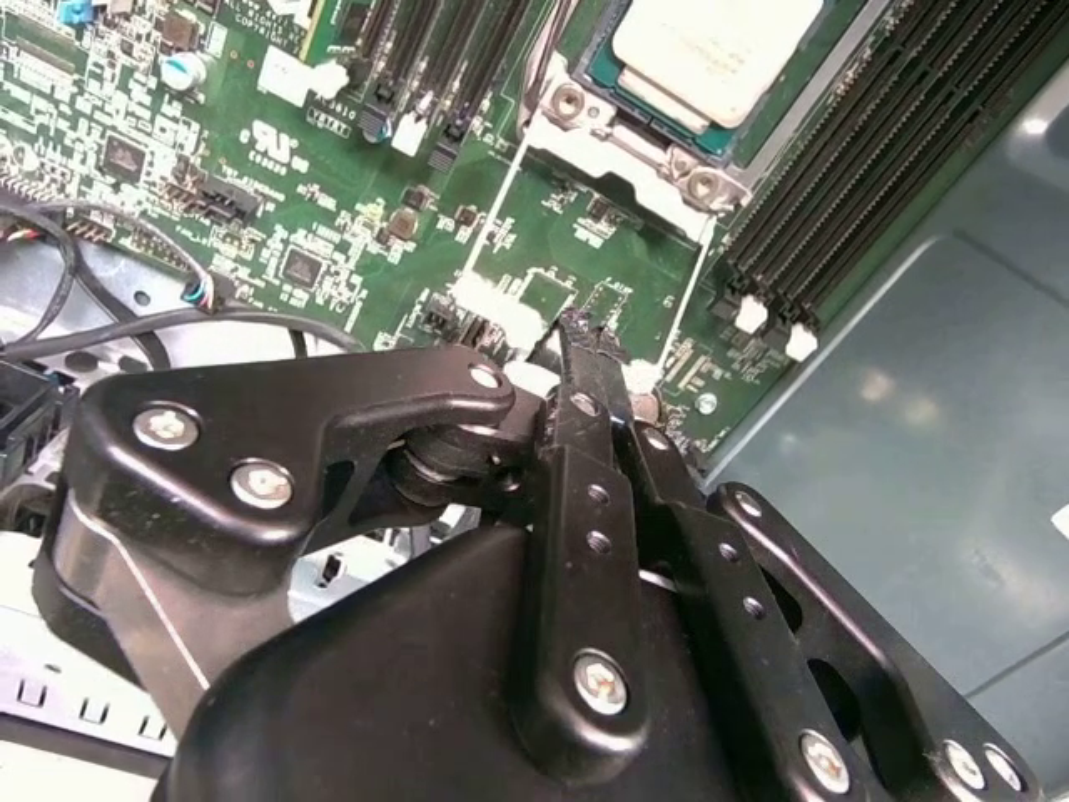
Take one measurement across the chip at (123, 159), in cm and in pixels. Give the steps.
Actual span ≈ 1.2 cm
Edge pixels: (102, 151), (142, 167)
Span in pixels = √((142 - 102)² + (167 - 151)²) = 43 px
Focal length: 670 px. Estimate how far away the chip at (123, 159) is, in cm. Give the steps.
Depth = focal length × actual span / span in pixels = 670 × 1.2 / 43 = 18.7 cm
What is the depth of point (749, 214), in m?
0.204
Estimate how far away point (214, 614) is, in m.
0.064
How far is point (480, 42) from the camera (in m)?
0.177
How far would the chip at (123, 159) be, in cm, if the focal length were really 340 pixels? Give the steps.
Depth = focal length × actual span / span in pixels = 340 × 1.2 / 43 = 9.5 cm
